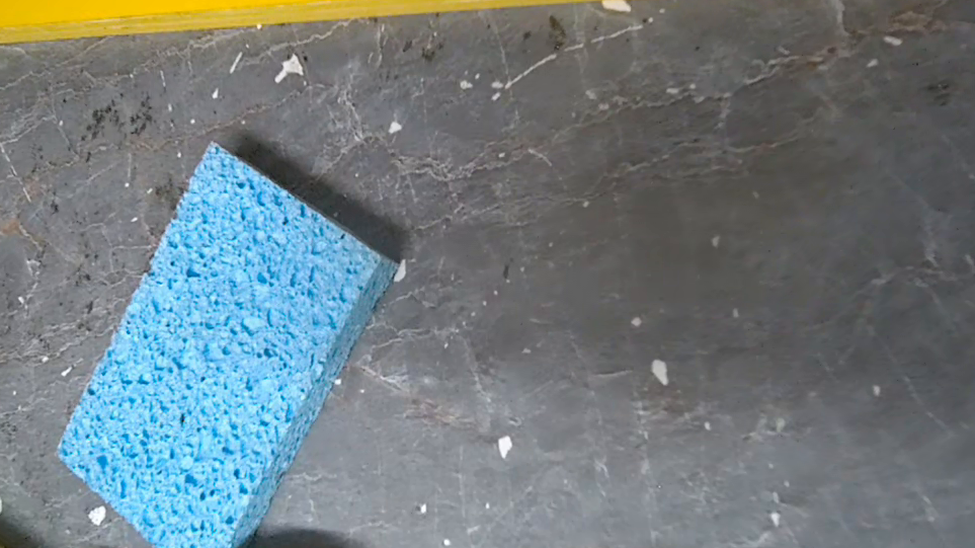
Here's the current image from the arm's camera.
Poking the blue sponge so it moves away from the image's vertical centre line: right or left side?
Answer:
Right
If I push the blue sponge from its right side, will it move away from the centre or toward the centre of the photo?
Answer:
Away from the centre
